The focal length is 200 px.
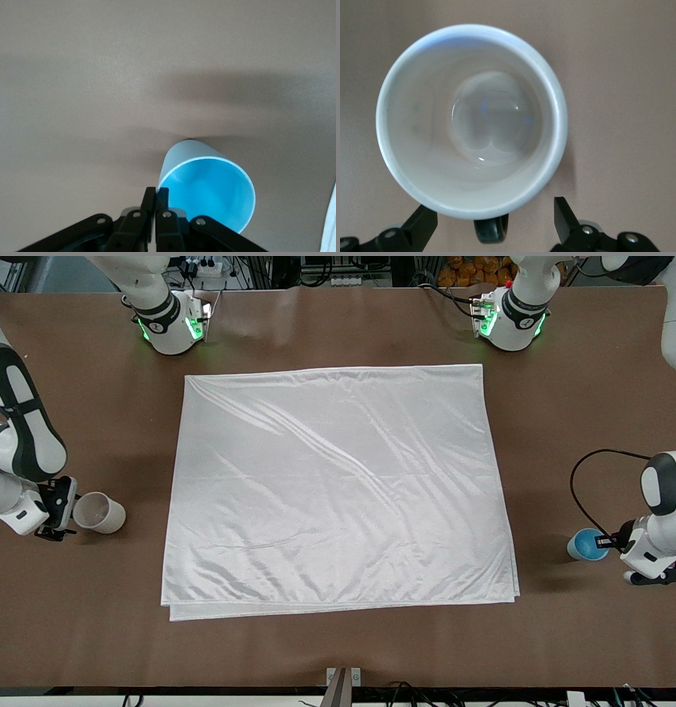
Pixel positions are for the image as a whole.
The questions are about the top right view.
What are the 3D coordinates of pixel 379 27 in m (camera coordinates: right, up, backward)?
(-0.119, 0.091, -0.183)

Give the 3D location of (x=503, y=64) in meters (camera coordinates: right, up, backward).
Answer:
(-0.004, 0.045, -0.148)

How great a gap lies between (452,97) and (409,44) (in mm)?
63

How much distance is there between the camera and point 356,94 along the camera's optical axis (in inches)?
7.44

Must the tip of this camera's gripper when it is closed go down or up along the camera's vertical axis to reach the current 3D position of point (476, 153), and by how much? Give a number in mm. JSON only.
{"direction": "up", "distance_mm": 36}

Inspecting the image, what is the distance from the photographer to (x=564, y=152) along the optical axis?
0.180 metres

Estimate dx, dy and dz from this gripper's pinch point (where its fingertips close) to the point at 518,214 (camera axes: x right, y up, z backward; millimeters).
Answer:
(19, -21, -22)

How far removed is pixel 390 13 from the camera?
0.182 m

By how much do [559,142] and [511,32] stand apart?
0.122 metres

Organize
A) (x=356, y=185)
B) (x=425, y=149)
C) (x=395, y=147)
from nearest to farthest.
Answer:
(x=395, y=147) < (x=425, y=149) < (x=356, y=185)

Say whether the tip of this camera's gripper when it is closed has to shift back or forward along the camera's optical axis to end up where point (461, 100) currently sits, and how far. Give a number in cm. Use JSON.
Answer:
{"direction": "forward", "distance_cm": 1.9}

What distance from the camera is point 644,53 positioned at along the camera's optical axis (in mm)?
171

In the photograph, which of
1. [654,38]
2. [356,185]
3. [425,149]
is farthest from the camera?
[356,185]

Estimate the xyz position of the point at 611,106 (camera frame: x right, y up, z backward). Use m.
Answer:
(0.089, 0.018, -0.175)

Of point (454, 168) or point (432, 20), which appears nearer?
point (454, 168)

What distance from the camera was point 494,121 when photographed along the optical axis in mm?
182

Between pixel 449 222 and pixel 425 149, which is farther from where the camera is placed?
pixel 449 222

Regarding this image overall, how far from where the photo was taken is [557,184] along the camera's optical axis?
18.2 cm

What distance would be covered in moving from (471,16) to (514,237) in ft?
0.671

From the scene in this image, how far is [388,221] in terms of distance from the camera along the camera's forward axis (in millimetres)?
195

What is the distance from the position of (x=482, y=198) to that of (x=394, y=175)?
0.046m

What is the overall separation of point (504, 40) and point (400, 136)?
75 millimetres

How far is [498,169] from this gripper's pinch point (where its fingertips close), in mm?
25

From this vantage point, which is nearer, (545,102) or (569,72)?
(545,102)

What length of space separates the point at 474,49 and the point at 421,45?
0.031 metres

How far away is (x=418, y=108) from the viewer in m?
0.131

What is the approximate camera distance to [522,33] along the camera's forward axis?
6.93 inches
